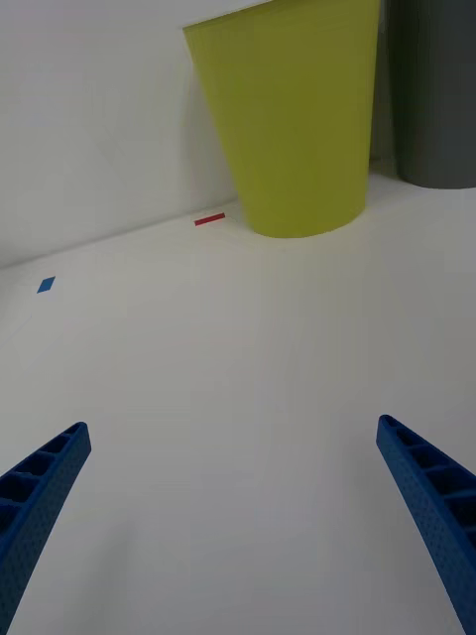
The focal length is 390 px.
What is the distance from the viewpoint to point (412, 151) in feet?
1.594

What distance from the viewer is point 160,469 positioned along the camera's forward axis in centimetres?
25.9

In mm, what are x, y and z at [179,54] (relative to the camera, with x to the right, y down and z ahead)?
(-70, -326, 473)

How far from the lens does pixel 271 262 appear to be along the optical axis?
43.8 cm

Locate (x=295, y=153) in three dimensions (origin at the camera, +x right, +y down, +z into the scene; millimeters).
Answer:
(60, -172, 402)

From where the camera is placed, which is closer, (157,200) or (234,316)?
(234,316)

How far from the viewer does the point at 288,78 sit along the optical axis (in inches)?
13.91

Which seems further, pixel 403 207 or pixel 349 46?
pixel 403 207

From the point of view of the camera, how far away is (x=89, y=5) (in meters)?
0.435

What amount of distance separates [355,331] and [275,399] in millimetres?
91

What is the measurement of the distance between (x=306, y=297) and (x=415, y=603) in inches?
9.77

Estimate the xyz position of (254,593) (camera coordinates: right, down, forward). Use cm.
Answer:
(0.9, 13.5, 19.1)

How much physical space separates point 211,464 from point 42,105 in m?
0.493

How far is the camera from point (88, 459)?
11.05 inches

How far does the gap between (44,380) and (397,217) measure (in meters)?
0.416

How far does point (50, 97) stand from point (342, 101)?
14.24 inches

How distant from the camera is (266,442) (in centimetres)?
25.7

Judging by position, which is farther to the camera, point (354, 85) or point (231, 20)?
point (354, 85)

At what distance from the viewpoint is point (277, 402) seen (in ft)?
0.922

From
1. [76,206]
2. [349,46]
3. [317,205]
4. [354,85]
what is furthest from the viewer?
[76,206]

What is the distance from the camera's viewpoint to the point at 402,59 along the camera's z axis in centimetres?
43.4

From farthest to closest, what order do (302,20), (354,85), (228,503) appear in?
1. (354,85)
2. (302,20)
3. (228,503)

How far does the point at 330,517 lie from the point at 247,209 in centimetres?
37.6
